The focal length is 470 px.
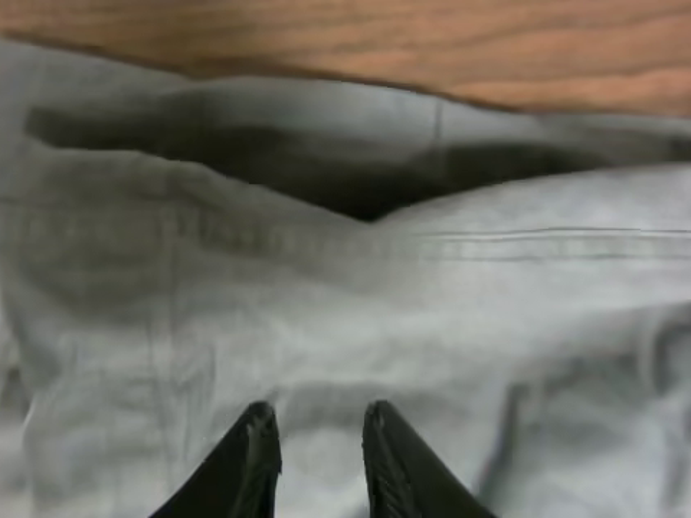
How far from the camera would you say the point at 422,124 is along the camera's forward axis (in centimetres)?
21.6

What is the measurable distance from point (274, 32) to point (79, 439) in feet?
0.590

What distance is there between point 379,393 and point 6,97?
188 millimetres

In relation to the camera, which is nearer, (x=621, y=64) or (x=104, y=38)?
(x=104, y=38)

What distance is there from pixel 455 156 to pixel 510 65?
5.5 cm

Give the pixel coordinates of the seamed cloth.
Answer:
[435, 288]

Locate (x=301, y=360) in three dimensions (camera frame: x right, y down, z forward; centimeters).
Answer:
(-1.8, 4.1, 19.0)

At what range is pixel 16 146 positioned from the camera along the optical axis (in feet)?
0.562

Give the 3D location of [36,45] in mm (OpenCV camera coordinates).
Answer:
(-119, -82, 172)

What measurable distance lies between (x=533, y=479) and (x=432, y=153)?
5.99 inches

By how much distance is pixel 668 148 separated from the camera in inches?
10.02

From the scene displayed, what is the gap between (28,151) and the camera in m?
0.173

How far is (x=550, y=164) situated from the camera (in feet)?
0.766

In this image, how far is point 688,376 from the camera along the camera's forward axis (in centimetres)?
23.7

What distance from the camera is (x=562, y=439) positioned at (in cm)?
21.5

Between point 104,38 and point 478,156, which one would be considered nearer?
point 104,38

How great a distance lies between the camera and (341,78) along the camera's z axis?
206 mm

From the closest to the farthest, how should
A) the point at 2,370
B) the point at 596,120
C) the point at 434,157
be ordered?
the point at 2,370 → the point at 434,157 → the point at 596,120
